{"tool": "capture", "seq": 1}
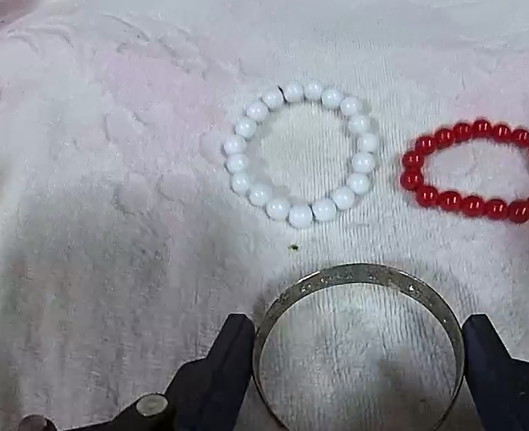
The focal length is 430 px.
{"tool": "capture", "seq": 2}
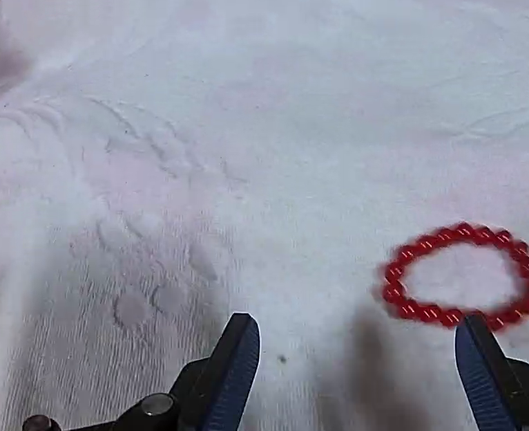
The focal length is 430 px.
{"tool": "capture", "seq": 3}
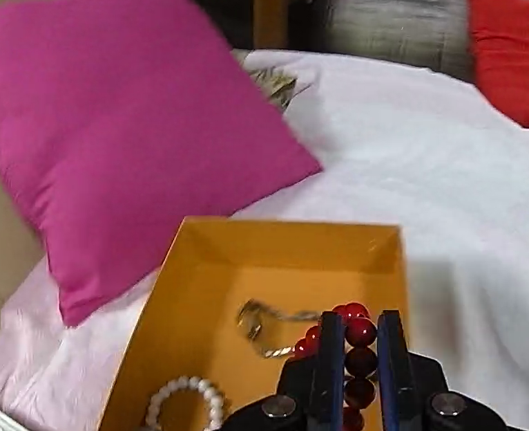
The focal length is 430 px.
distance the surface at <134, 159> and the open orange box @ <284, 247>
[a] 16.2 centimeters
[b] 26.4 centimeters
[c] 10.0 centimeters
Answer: a
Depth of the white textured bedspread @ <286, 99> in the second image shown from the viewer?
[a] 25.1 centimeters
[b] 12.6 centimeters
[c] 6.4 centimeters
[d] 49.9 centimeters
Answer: a
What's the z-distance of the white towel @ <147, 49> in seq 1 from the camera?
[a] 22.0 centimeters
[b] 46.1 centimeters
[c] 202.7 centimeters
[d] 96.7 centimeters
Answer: a
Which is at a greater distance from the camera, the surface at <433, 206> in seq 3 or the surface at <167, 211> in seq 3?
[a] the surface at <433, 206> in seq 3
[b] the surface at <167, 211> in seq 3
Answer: a
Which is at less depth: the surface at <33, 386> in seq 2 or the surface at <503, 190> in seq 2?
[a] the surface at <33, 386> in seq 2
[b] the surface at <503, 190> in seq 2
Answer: a
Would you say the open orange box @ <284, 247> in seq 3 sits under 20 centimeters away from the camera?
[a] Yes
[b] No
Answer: b
